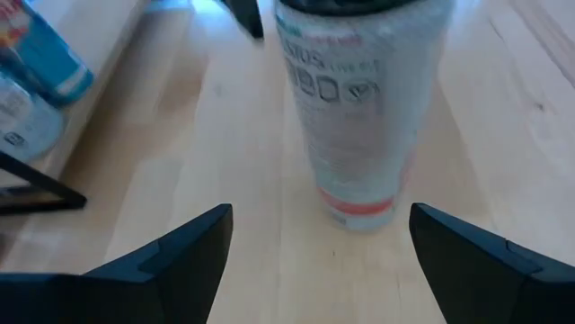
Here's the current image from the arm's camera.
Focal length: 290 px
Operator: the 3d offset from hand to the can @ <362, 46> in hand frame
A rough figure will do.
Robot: 1 centimetre right, 6 centimetres up, 0 centimetres back.
